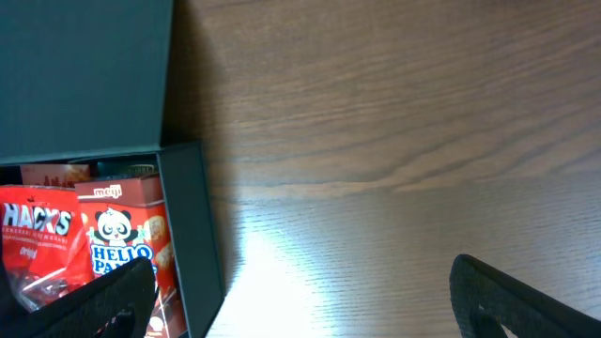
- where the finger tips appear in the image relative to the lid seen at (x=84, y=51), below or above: below
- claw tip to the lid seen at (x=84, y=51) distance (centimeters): 28.6
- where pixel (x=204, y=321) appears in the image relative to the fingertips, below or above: below
